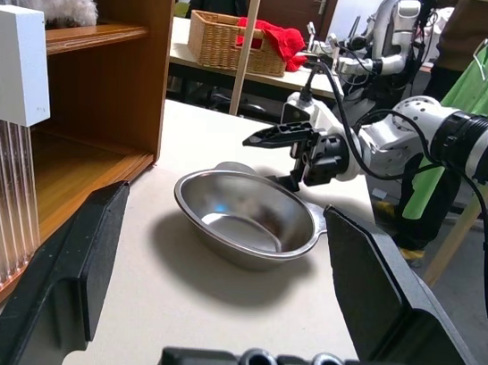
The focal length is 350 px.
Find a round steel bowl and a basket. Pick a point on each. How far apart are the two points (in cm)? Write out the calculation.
Round steel bowl: pixel (253, 222), depth ~ 40.6 cm
Basket: pixel (213, 35), depth ~ 126.2 cm
Difference in the image plane ~ 56.5 cm
Depth difference = 126.2 - 40.6 = 85.6 cm
Straight-line distance = sqrt(difference in the image plane**2 + depth difference**2) = sqrt(56.5**2 + 85.6**2) = 102.6 cm
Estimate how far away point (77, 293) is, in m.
0.070
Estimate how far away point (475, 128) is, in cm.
35.2
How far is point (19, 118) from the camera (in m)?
0.192
